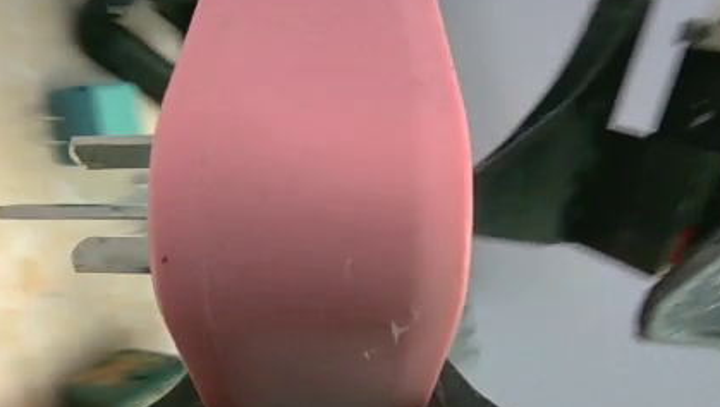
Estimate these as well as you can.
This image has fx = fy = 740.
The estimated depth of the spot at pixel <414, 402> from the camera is 9.1 cm.
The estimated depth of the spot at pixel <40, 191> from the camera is 39.2 cm.
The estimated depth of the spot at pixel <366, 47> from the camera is 7.8 cm.
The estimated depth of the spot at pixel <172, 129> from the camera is 6.9 cm.
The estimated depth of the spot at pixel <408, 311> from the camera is 7.2 cm.
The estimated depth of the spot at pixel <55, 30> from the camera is 40.2 cm.
